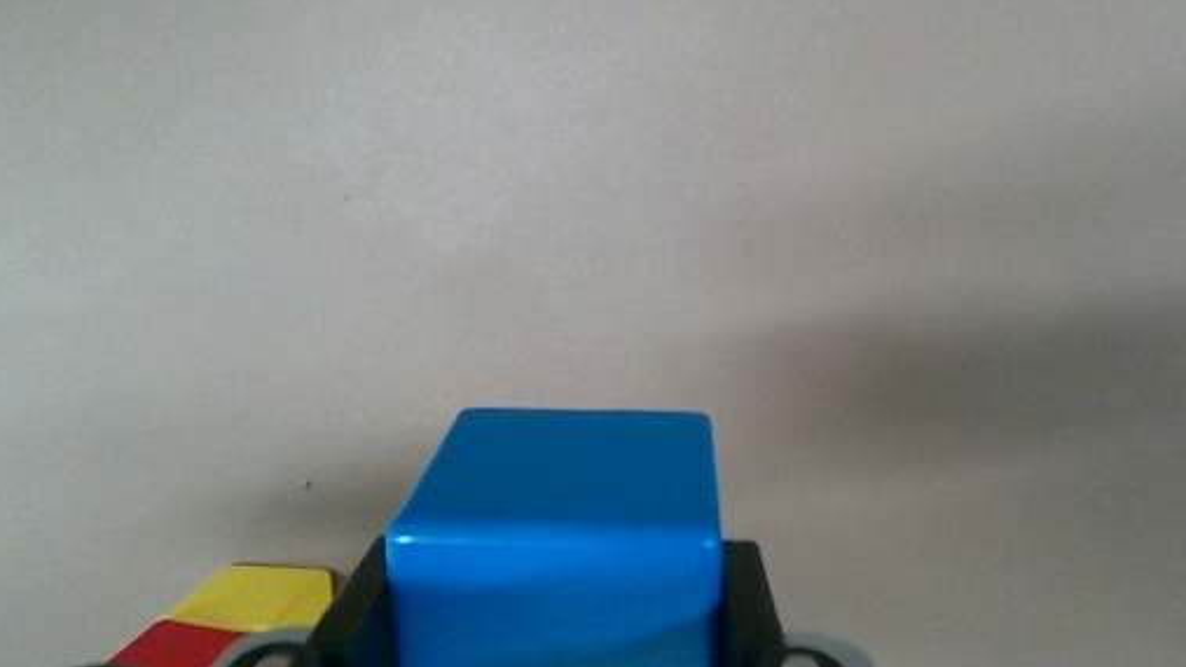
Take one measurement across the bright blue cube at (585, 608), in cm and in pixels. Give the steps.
Real span: about 4.9 cm
Endpoints: (394, 608), (719, 608)
Span in the image = 719 - 394 = 325 px
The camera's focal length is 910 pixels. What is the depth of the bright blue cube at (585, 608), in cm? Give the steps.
Depth = focal length * real span / span in the image = 910 * 4.9 / 325 = 13.7 cm
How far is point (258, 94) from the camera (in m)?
0.35
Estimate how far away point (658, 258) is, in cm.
33.6
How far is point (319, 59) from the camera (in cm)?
34.7
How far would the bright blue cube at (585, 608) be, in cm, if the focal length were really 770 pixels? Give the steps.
Depth = focal length * real span / span in the image = 770 * 4.9 / 325 = 11.6 cm
